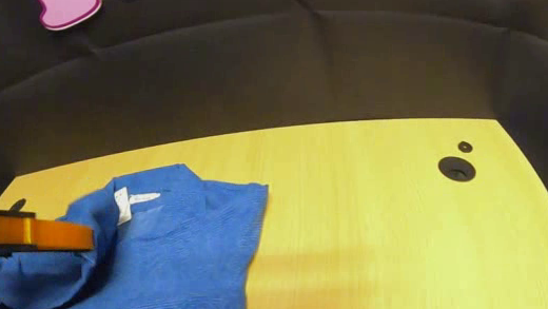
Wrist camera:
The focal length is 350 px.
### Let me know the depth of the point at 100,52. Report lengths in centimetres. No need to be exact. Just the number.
48

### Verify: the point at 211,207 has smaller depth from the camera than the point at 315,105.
yes

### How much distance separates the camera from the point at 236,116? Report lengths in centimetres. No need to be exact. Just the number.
59

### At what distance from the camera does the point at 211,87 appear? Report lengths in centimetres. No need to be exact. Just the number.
54

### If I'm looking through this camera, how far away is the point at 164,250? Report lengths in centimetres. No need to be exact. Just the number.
38

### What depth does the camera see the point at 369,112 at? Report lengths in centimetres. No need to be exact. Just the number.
57

